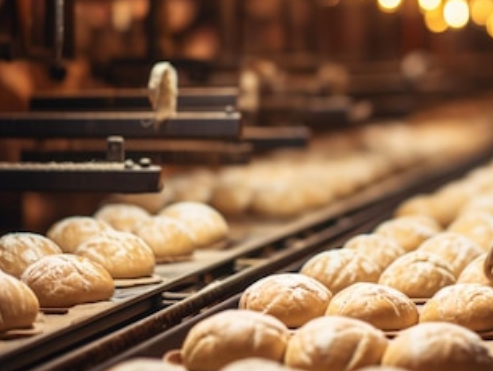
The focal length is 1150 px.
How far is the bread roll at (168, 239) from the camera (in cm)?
344.0
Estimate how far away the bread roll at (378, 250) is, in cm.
328.5
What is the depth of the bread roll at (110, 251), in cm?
304.1
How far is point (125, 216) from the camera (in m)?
3.656
